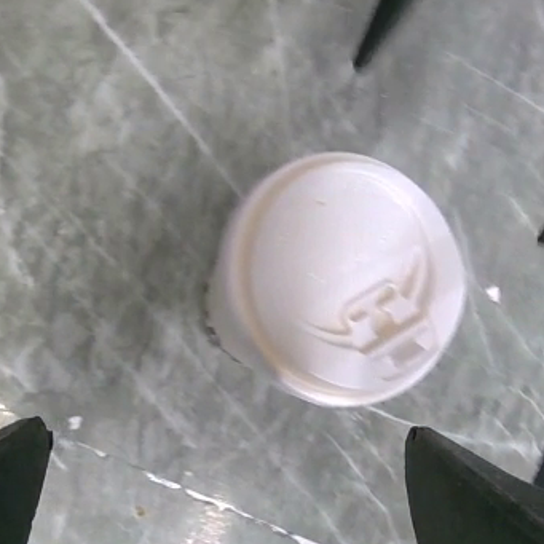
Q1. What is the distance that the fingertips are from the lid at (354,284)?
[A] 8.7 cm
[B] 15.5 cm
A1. A

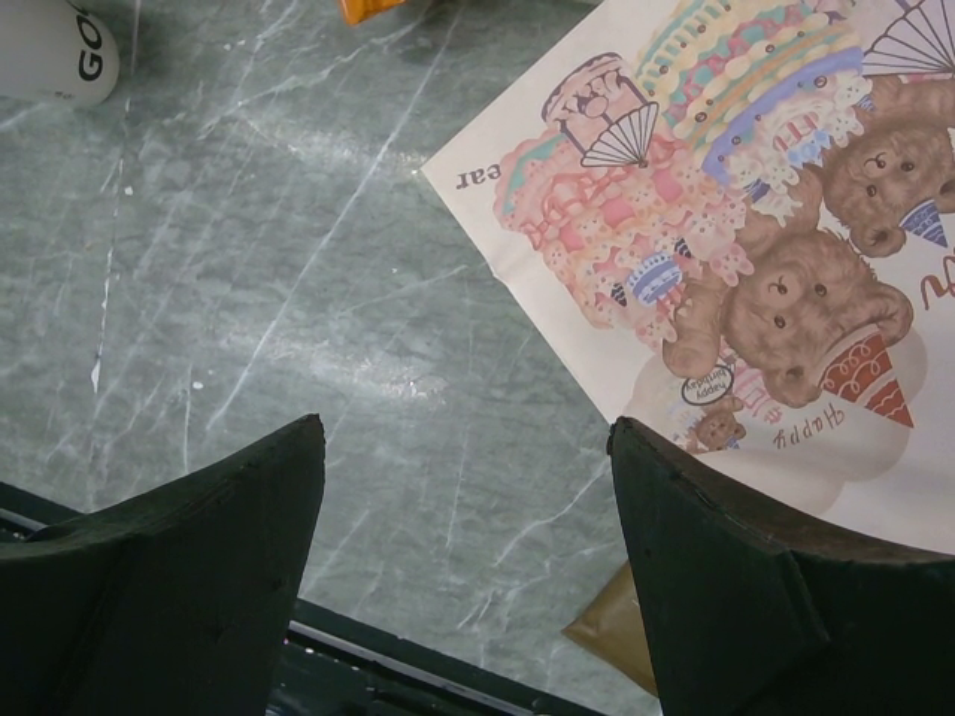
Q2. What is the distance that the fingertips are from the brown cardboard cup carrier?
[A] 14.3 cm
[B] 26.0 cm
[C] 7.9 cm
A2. B

